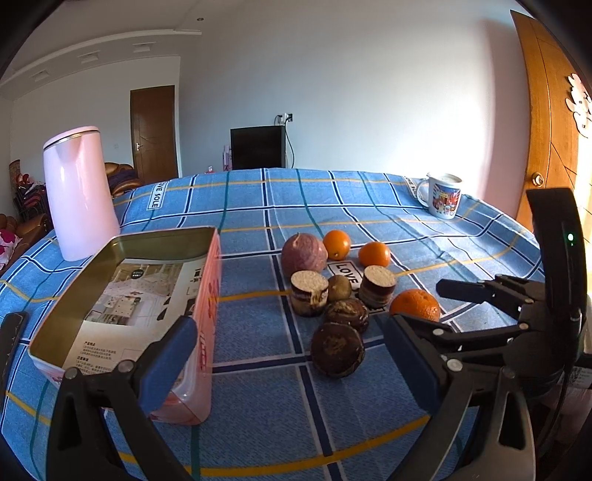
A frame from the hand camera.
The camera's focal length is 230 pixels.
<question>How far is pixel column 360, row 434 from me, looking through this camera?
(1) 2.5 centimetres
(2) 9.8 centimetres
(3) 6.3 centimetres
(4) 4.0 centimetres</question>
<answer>2</answer>
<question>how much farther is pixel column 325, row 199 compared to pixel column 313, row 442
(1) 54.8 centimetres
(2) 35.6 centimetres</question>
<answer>2</answer>
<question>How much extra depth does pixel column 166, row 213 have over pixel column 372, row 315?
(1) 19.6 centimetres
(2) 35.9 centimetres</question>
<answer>1</answer>
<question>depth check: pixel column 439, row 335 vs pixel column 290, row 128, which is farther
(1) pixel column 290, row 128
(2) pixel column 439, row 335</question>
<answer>1</answer>
